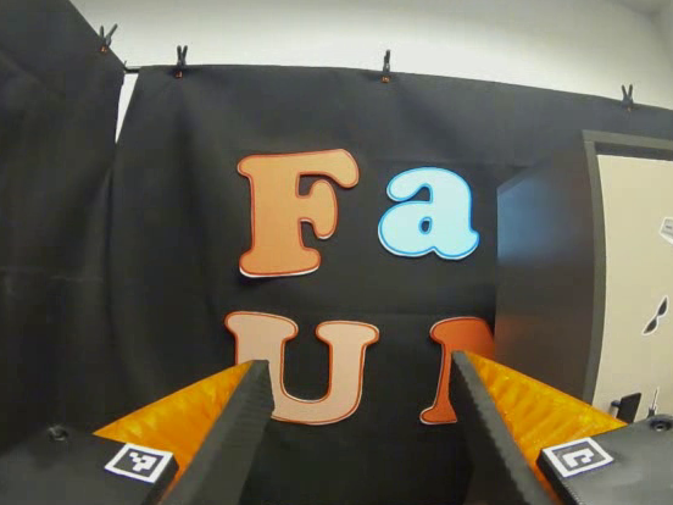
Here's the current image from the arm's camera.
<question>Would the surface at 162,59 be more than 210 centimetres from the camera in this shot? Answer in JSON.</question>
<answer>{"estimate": false}</answer>
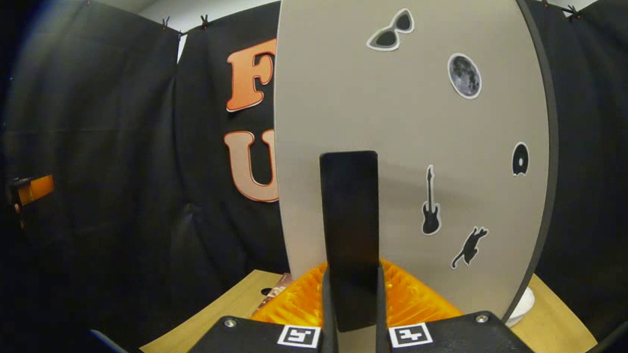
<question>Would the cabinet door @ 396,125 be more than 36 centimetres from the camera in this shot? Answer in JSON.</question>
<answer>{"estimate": false}</answer>
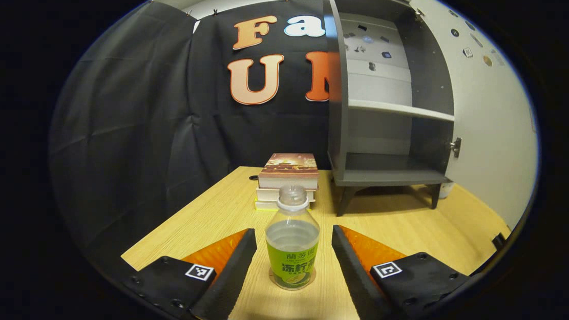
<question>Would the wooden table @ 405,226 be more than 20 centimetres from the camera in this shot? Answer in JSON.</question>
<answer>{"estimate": true}</answer>
